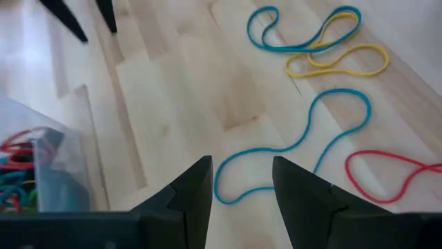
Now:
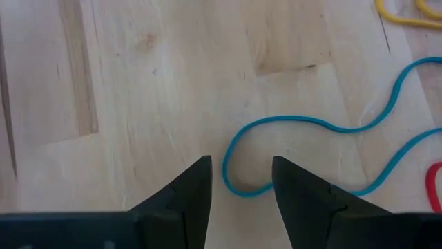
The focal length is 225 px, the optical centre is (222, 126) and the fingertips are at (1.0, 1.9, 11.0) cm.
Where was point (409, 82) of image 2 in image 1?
[318, 109]
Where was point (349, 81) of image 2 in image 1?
[279, 120]
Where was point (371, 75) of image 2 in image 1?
[292, 111]
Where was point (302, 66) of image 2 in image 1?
[248, 119]
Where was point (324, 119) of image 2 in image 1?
[269, 146]
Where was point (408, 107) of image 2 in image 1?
[321, 124]
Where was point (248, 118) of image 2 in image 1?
[224, 157]
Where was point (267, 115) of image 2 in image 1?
[234, 152]
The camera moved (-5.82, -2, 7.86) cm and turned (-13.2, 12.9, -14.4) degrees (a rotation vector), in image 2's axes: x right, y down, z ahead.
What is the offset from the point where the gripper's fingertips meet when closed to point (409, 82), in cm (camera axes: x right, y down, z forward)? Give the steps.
Match in image 1: (318, 109)
Lens distortion: small
Corrected for the turn = (318, 109) rotated by (13.2, -12.9, 14.4) degrees = (272, 76)
Shift in x = 272 - 409 = -137 px
Pixels from centre = 272 - 222 = 50 px
Depth = (focal length * move right - pixels from centre * move ahead) / shift = (225 * (-5.82) - 50 * 7.86) / (-137) = (-1309.5 - 393) / (-137) = -1702.5 / (-137) = 12.4 cm
Right of the camera = (x - centre x) * depth / focal length = (409 - 222) * 12.4 / 225 = 10.3 cm
Down from the camera = (y - centre y) * depth / focal length = (82 - 126) * 12.4 / 225 = -2.4 cm
Offset = (right, down, depth) - fingertips = (10.3, -2.4, 12.4) - (1.0, 1.9, 11.0) = (9.3, -4.3, 1.4) cm
If I closed now, would that point be between the fingertips? no
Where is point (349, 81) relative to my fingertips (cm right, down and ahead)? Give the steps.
Match in image 1: (279, 120)
Lens distortion: small
Corrected for the turn = (279, 120) rotated by (13.2, -12.9, 14.4) degrees = (235, 76)
Shift in x = 235 - 349 = -114 px
Pixels from centre = 235 - 222 = 13 px
Depth = (focal length * move right - pixels from centre * move ahead) / shift = (225 * (-5.82) - 13 * 7.86) / (-114) = (-1309.5 - 102.18) / (-114) = -1411.68 / (-114) = 12.4 cm
Right of the camera = (x - centre x) * depth / focal length = (349 - 222) * 12.4 / 225 = 7.0 cm
Down from the camera = (y - centre y) * depth / focal length = (81 - 126) * 12.4 / 225 = -2.5 cm
Offset = (right, down, depth) - fingertips = (7.0, -2.5, 12.4) - (1.0, 1.9, 11.0) = (6.0, -4.4, 1.4) cm
If I closed now, would that point be between the fingertips? no
